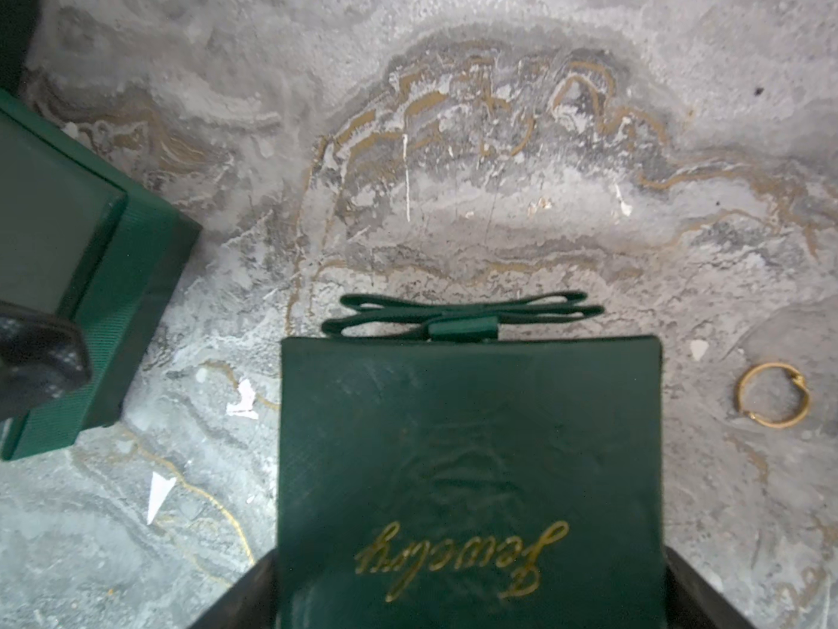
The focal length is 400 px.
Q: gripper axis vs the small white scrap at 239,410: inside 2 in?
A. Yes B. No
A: B. No
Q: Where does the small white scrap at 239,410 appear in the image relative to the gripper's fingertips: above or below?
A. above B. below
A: A. above
